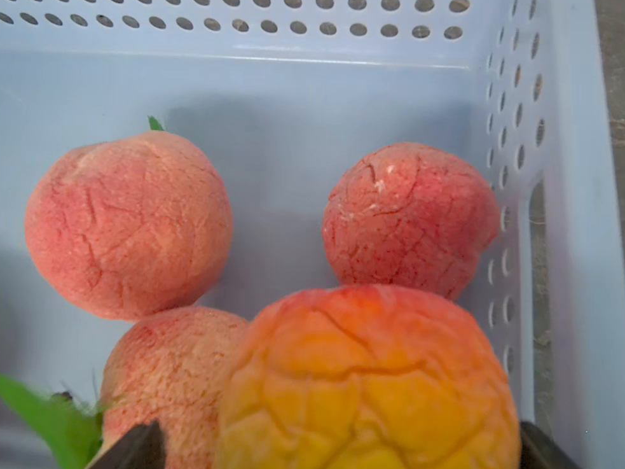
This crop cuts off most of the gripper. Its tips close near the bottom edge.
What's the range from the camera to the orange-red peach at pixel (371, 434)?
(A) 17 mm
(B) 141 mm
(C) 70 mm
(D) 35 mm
C
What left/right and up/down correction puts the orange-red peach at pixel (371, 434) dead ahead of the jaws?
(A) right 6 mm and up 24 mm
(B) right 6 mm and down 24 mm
A
